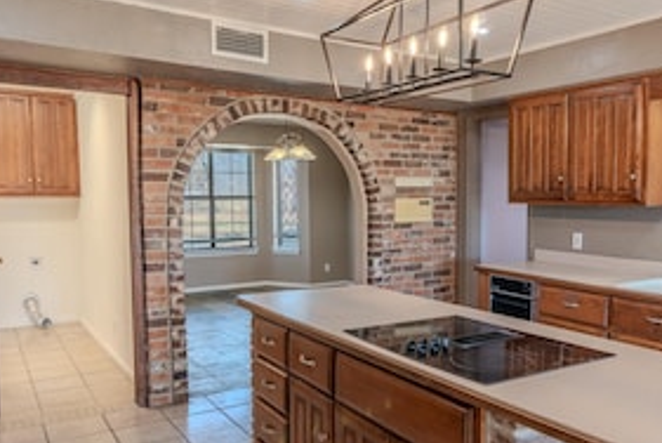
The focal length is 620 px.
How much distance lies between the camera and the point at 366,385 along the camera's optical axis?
2063 mm

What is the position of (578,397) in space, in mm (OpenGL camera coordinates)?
(629, -443, -1508)

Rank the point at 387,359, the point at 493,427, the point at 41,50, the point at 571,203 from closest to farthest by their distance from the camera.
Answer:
the point at 493,427, the point at 387,359, the point at 41,50, the point at 571,203

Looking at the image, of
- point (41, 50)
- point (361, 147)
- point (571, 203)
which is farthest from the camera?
point (361, 147)

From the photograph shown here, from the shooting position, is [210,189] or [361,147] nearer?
[361,147]

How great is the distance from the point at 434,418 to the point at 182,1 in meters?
2.62

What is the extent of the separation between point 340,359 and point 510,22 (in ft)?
7.91

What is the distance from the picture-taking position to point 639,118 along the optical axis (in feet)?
11.7

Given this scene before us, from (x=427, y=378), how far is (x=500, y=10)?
8.01 feet

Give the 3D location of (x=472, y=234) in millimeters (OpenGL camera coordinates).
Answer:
(1259, -119, -5326)

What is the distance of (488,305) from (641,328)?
1.23m

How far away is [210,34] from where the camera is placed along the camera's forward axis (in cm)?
361

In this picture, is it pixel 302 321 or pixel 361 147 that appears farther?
pixel 361 147

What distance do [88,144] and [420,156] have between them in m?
2.93

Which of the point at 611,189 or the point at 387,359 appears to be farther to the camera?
the point at 611,189

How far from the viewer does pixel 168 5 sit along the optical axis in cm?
347

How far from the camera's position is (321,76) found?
4012 millimetres

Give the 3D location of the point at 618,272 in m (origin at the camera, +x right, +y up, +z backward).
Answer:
(1.91, -0.34, -3.94)

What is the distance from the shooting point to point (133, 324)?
429cm

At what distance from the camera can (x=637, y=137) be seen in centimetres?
359

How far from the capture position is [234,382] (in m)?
4.71

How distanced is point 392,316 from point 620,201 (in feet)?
6.61

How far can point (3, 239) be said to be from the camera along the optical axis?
21.2ft
